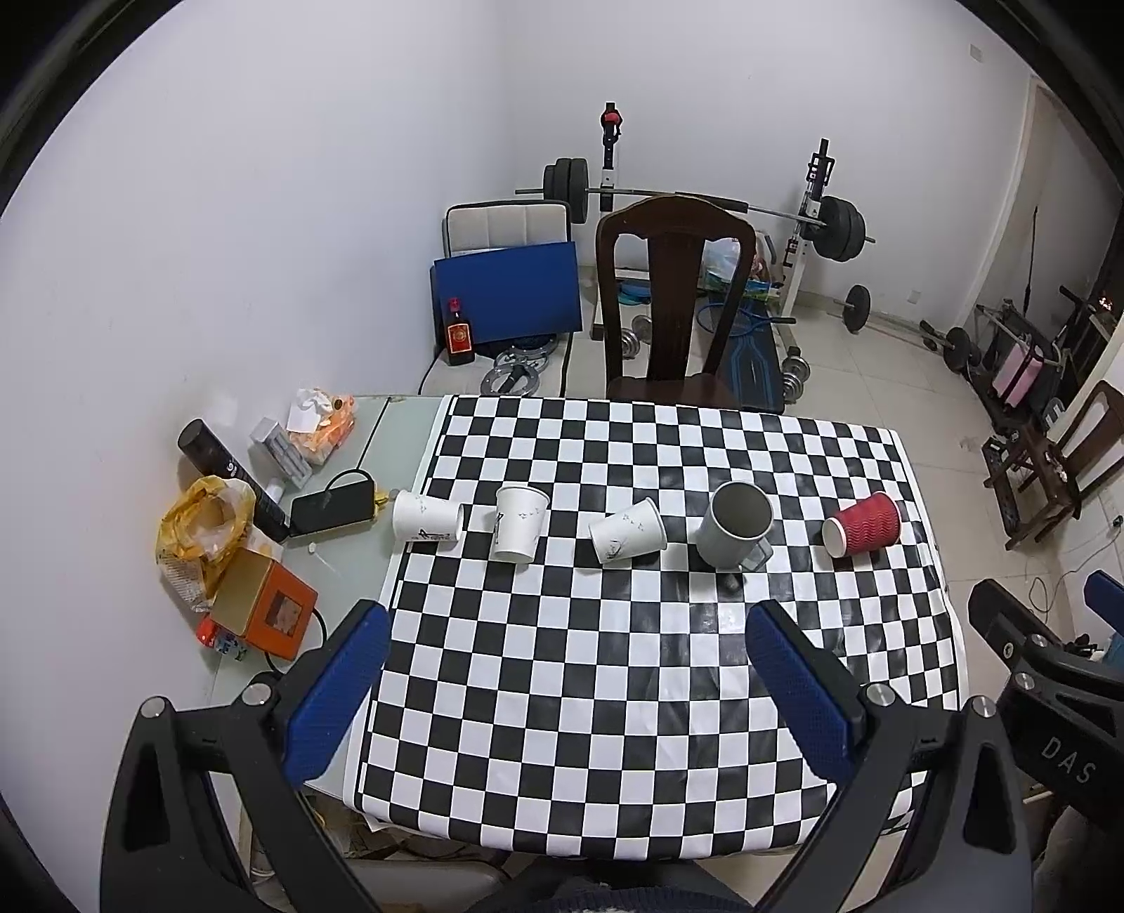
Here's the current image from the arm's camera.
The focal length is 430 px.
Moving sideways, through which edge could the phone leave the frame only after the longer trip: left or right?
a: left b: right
b
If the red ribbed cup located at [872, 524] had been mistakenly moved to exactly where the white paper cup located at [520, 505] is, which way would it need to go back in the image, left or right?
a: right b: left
a
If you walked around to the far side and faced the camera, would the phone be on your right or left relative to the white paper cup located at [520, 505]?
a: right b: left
a
